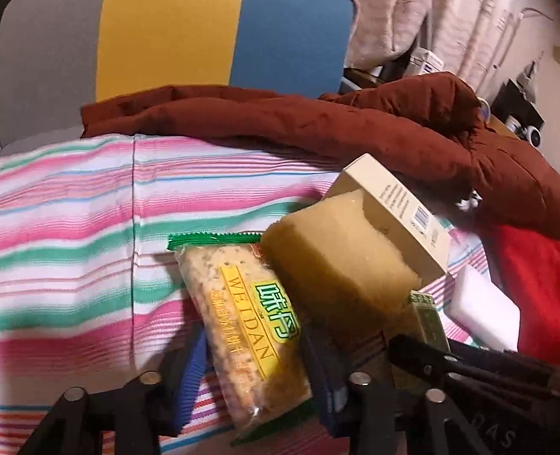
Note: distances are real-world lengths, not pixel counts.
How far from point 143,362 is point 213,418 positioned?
1.64 inches

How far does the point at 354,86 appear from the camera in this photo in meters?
0.80

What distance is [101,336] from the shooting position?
0.339ft

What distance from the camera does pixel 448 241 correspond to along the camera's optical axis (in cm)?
17.2

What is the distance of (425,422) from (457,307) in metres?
0.18

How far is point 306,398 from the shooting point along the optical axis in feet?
0.33

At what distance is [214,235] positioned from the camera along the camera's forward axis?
0.14m

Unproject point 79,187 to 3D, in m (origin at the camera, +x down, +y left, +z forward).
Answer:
(-0.038, 0.158, 0.165)

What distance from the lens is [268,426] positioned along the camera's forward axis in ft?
0.32

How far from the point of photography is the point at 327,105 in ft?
0.79

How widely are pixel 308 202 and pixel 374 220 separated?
2.57 inches

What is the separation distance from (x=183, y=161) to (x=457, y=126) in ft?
1.34

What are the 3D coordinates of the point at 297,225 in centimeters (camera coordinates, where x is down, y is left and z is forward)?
(-0.1, -0.9, 13.0)

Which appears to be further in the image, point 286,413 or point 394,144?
point 394,144

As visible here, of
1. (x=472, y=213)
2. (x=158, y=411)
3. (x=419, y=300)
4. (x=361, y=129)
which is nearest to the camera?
(x=158, y=411)

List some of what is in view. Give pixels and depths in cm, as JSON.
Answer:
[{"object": "green-edged cracker packet", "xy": [247, 323], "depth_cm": 10.9}, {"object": "yellow sponge", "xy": [341, 268], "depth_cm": 12.0}, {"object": "cream box", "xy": [393, 216], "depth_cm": 15.6}]

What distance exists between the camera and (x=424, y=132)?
244mm

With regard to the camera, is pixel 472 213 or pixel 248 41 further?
pixel 248 41
